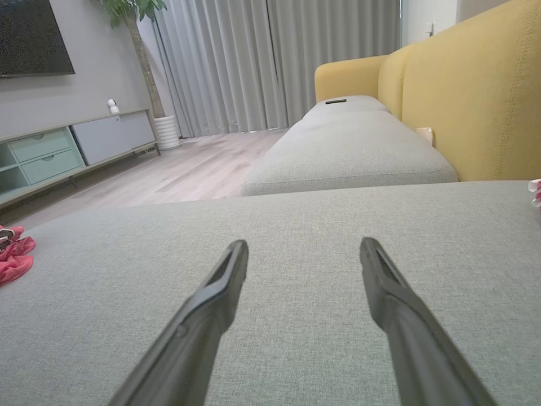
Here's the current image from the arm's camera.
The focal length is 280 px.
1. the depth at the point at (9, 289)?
I'd estimate 35.4 cm.
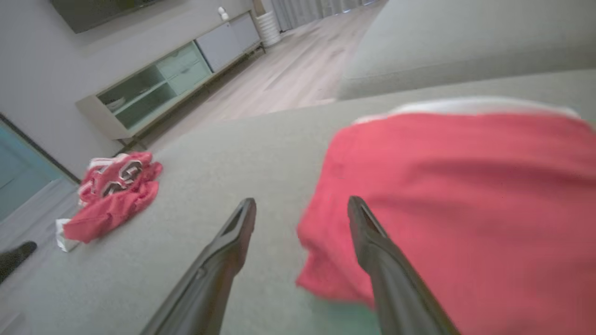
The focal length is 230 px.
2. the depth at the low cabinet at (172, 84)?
I'd estimate 198.0 cm.
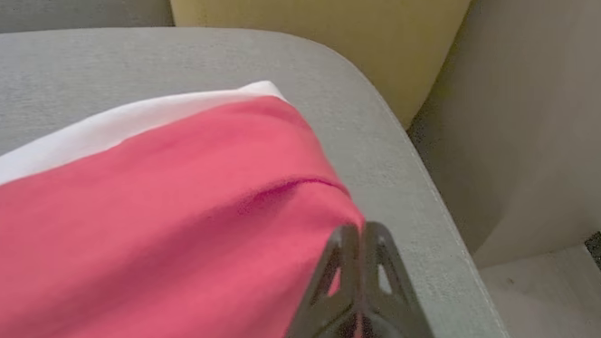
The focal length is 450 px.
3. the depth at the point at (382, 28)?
I'd estimate 44.3 cm.
